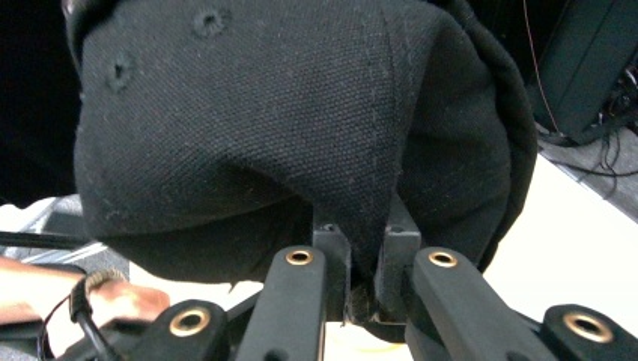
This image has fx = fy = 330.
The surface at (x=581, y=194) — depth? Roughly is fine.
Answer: Roughly 43 cm from the viewpoint.
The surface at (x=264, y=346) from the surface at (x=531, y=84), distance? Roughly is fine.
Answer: ~154 cm
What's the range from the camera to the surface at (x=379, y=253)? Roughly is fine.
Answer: Estimated at 8 cm.
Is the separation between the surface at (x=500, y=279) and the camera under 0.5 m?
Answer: yes
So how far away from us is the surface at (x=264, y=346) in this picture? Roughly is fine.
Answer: Estimated at 5 cm.
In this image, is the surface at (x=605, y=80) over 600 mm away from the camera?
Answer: yes
